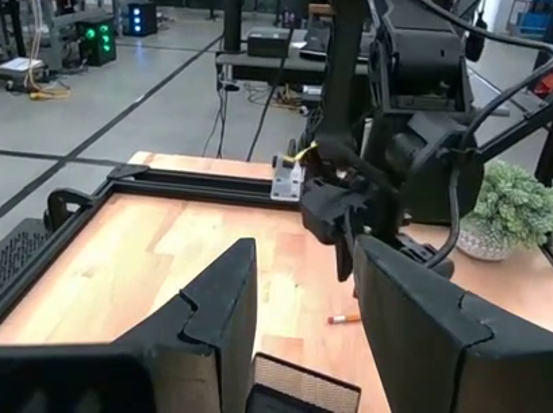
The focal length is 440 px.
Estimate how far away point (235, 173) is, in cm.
84.9
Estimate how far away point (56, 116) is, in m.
3.328
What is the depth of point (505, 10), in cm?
546.7
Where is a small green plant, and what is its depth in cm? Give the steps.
Position in the image: (511, 216)
Edges: (502, 245), (532, 177)
Apparent size = √((532 - 502)² + (245 - 177)²) = 74 px
Physical size ≈ 10.3 cm
Distance = focal length × physical size / apparent size = 440 × 10.3 / 74 = 61.2 cm
